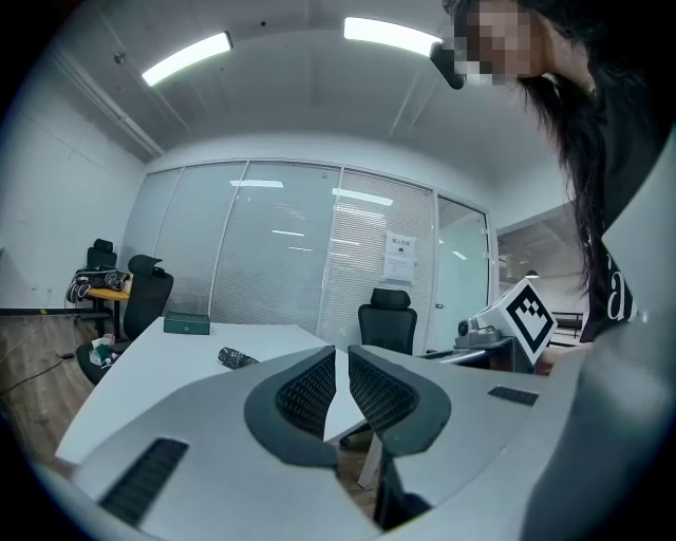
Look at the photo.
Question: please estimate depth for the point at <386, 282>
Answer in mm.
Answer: roughly 1440 mm

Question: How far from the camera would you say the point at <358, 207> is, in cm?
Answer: roughly 150.0 cm

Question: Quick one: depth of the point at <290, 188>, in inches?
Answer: roughly 57.8 in

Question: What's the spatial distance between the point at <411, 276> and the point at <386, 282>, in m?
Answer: roughly 0.272 m

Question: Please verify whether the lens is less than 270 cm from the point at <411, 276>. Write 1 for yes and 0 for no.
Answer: 1

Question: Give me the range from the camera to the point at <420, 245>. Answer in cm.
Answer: roughly 151.1 cm

